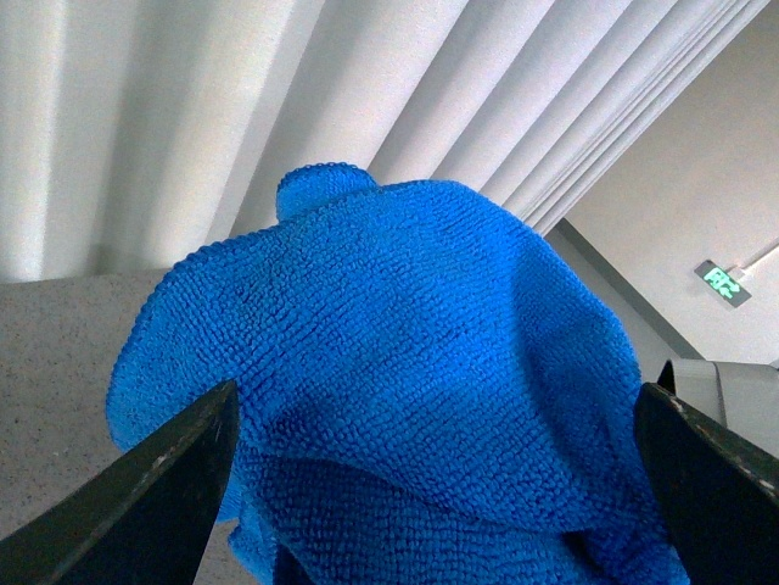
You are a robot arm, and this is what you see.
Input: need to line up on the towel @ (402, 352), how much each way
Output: Left 0.6cm, then up 0.1cm.
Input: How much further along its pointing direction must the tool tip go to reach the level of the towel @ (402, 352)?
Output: 1.6cm.
